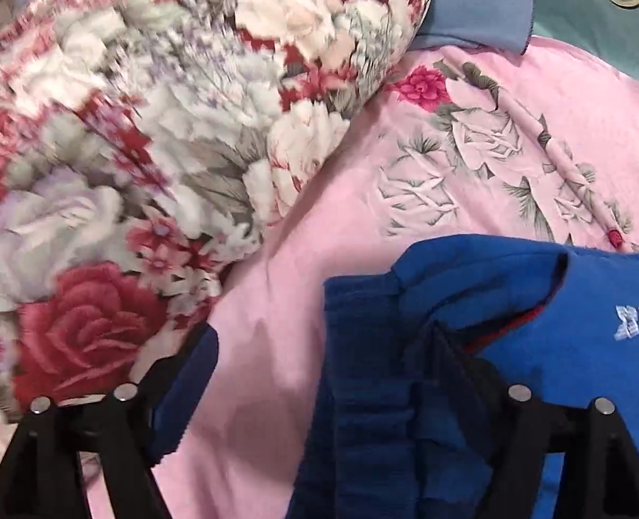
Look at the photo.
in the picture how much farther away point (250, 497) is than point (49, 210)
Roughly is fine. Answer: 3cm
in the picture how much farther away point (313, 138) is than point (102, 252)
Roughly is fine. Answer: 7cm
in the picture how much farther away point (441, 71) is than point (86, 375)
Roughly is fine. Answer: 16cm
